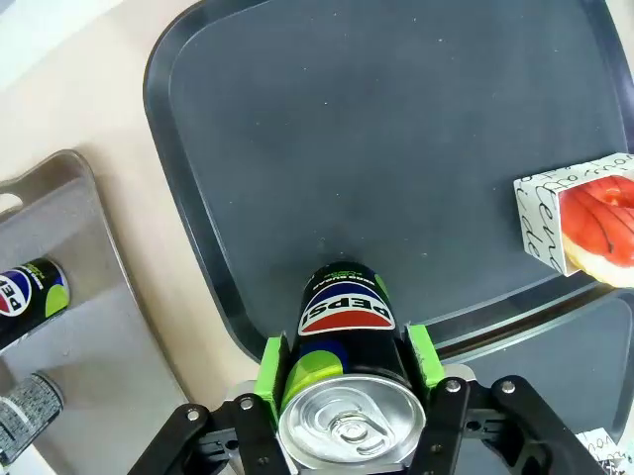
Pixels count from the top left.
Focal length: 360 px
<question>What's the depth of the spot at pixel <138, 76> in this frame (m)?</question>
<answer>The depth is 0.193 m.</answer>
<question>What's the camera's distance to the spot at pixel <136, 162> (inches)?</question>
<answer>8.2 in, roughly.</answer>
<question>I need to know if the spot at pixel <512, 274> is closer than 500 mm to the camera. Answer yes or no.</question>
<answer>Yes.</answer>
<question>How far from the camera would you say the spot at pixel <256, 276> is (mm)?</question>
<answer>About 220 mm.</answer>
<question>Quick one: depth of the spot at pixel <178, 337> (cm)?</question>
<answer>Estimated at 24.0 cm.</answer>
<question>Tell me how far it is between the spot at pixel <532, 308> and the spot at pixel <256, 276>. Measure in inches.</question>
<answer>Looks like 8.3 in.</answer>
